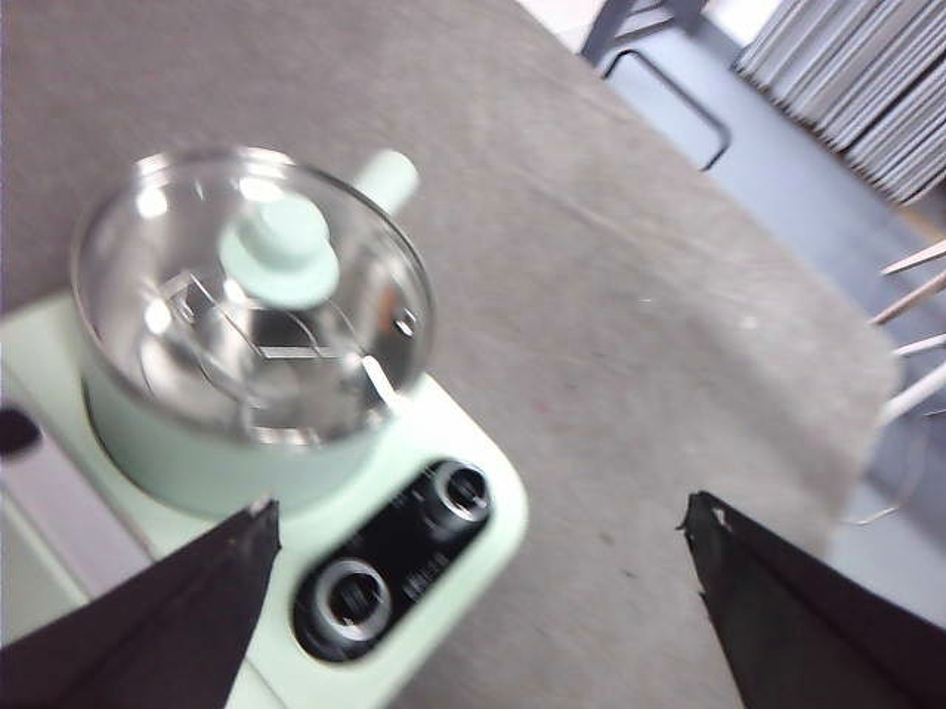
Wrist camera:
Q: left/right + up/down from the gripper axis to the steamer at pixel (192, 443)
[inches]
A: Go 4.6 inches to the left and 2.2 inches down.
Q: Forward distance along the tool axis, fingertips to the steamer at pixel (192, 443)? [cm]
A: The steamer at pixel (192, 443) is 13.2 centimeters ahead.
